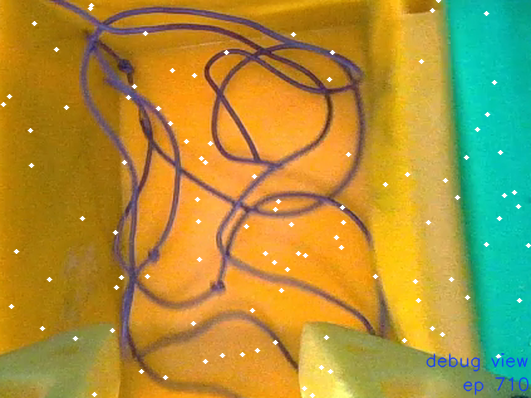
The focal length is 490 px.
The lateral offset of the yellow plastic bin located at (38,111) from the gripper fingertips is 51 millimeters to the left.
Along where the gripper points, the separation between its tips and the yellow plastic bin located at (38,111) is 71 millimeters.
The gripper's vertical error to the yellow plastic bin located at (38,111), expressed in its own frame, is 22 millimeters up.
